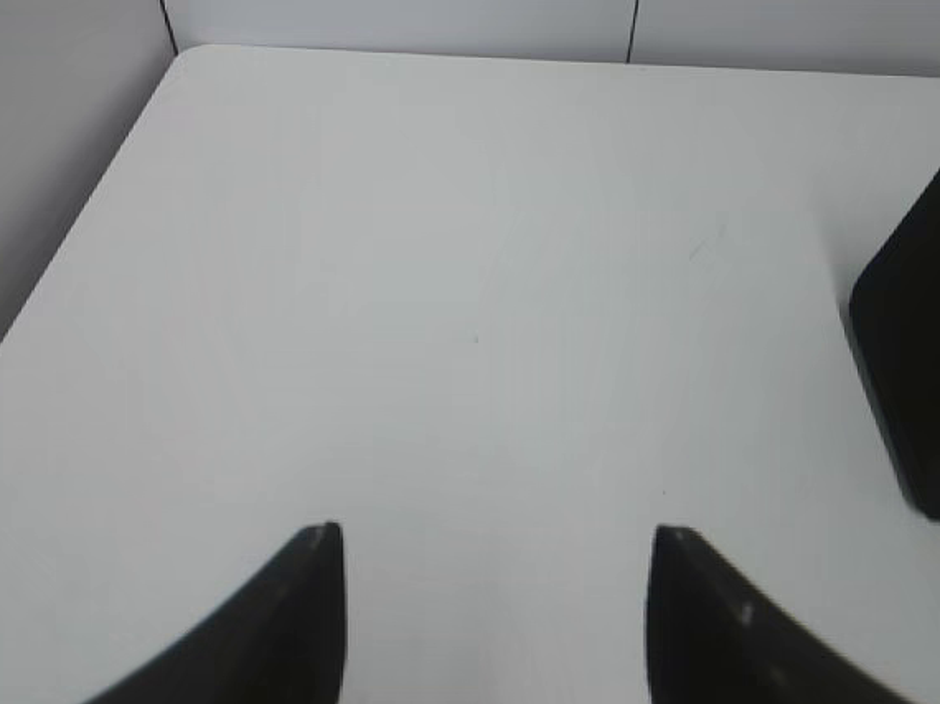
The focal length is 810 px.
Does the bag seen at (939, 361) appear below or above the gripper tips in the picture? Above.
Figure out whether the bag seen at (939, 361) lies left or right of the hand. right
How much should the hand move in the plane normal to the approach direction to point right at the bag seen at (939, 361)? 19.5 cm right, 4.7 cm down.
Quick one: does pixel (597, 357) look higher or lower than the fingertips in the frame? Higher.
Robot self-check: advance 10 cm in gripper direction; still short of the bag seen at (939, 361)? Yes.
